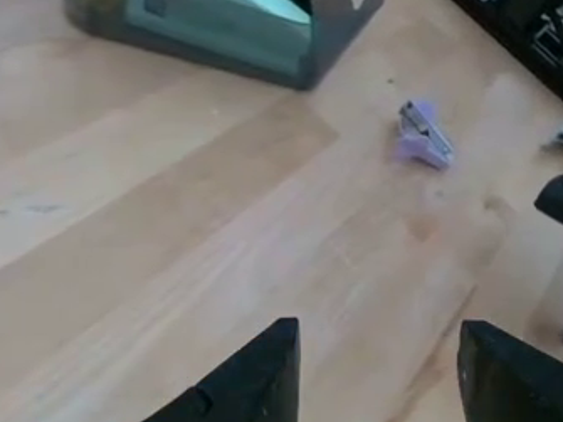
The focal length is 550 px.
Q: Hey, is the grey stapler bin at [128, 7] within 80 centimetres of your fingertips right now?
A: yes
